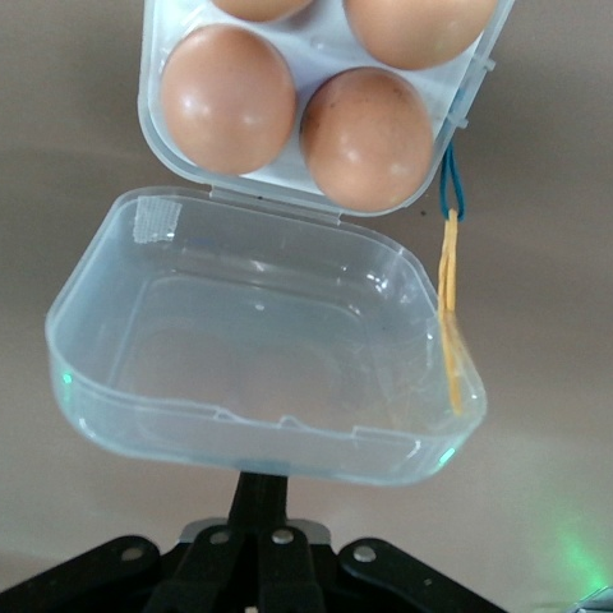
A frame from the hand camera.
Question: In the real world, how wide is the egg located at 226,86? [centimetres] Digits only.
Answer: 4

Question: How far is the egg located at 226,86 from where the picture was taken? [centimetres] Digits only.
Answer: 14

